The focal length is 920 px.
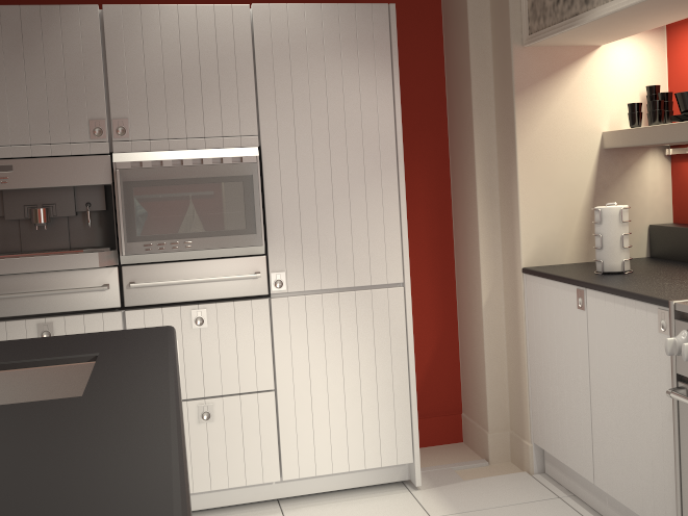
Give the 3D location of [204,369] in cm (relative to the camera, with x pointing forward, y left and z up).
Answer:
(413, 61, -49)

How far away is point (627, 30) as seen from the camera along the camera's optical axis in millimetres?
3945

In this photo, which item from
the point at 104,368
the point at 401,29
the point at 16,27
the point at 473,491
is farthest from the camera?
the point at 401,29

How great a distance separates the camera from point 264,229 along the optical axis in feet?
14.0

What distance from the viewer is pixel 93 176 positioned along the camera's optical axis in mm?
3989

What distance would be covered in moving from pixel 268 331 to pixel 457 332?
4.44ft

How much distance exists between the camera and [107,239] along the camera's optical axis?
4195 millimetres

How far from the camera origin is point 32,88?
391 cm

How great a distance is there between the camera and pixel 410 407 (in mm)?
4350

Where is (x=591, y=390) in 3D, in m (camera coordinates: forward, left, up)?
(3.77, -1.02, -0.55)

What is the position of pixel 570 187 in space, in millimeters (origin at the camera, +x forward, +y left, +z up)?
(4429, -1107, 343)

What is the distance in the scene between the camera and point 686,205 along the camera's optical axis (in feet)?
14.5

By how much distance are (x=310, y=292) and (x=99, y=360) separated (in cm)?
174

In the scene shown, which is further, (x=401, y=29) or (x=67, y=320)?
(x=401, y=29)

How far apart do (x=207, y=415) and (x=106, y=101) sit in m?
1.43

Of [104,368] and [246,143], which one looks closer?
[104,368]

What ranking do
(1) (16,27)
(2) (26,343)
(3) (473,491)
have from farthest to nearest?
(3) (473,491) > (1) (16,27) > (2) (26,343)

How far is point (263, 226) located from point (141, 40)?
38.3 inches

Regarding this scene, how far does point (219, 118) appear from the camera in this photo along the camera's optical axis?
4.06m

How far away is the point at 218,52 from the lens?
13.3ft

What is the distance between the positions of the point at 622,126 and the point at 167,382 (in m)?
3.01

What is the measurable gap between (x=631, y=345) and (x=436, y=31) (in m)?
2.28

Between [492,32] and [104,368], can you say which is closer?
[104,368]
